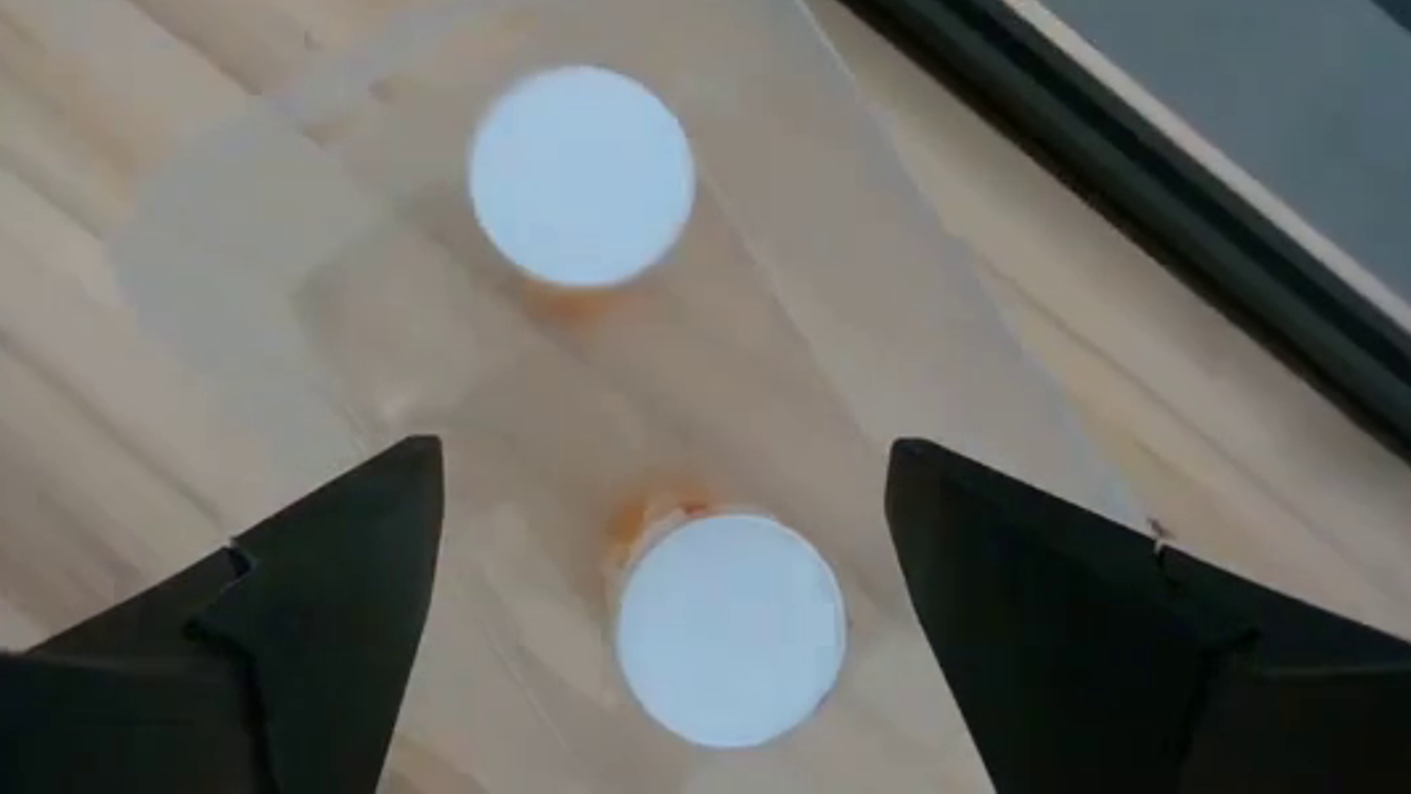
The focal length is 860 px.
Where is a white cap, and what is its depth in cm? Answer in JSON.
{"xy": [734, 620], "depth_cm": 16.5}
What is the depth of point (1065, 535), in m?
0.08
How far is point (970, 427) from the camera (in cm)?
24.4
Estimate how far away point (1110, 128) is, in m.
0.24
